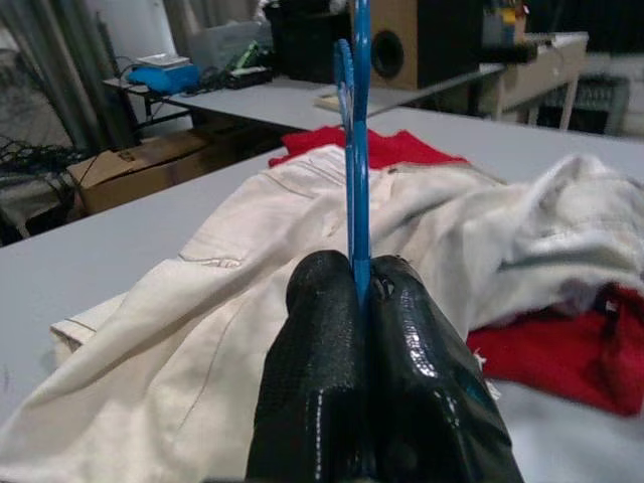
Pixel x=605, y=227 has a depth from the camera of 25.8 cm.
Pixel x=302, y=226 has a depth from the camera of 33.6 cm.
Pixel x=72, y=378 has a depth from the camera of 23.6 cm.
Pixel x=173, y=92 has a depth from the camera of 126.0 cm.
